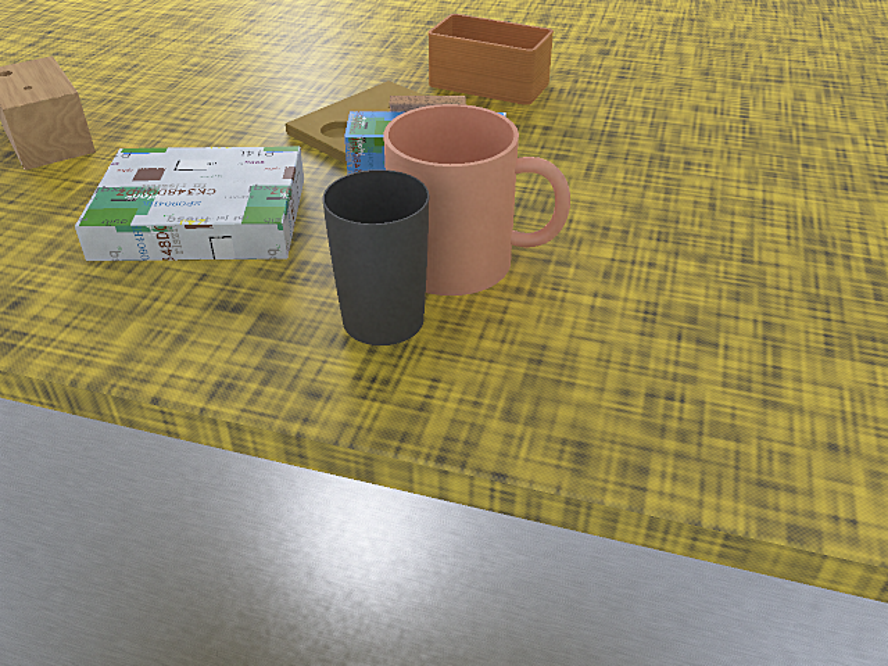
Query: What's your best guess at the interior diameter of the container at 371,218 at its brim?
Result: 59 mm
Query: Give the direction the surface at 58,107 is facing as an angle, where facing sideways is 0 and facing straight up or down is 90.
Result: 0 degrees
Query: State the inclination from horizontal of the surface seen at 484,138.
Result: 90 degrees
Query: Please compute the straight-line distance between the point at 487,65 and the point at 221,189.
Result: 301 mm
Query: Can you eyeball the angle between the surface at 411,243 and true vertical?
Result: 2 degrees
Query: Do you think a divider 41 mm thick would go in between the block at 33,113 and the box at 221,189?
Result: yes
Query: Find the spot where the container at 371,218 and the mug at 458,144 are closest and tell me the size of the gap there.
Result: 7 mm
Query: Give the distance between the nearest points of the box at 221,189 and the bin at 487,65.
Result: 207 mm
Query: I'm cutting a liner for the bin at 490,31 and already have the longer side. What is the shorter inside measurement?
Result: 54 mm
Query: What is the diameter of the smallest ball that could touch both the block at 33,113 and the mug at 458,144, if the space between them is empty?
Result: 299 mm
